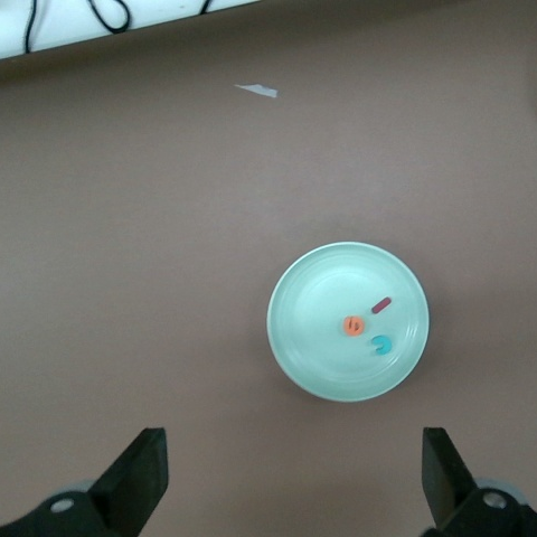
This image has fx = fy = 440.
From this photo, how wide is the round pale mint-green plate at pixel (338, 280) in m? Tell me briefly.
About 0.198 m, judging by the image.
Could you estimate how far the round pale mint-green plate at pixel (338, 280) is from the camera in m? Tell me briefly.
I'd say 0.547 m.
